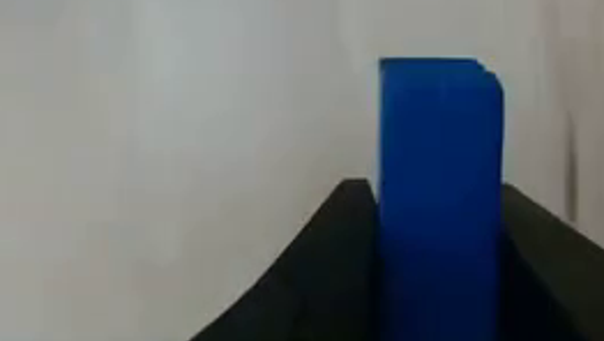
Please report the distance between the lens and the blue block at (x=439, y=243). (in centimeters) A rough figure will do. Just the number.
8
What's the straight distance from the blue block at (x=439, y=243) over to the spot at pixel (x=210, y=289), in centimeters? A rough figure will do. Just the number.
10
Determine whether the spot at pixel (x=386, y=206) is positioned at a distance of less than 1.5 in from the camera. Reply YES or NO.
NO
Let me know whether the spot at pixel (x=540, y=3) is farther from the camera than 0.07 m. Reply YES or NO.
YES
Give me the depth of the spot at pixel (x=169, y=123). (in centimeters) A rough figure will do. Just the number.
17
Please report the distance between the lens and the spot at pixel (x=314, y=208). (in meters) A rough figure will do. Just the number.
0.17
